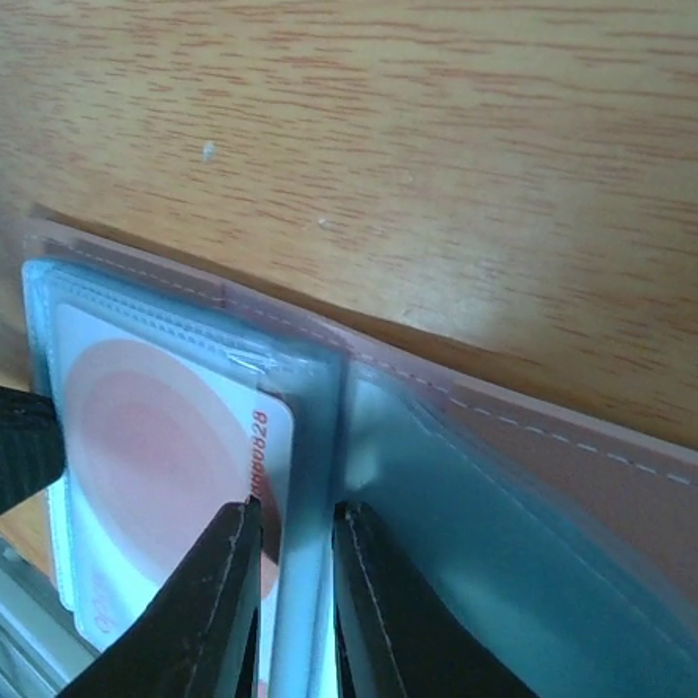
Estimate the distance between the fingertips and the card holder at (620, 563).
4.5 centimetres
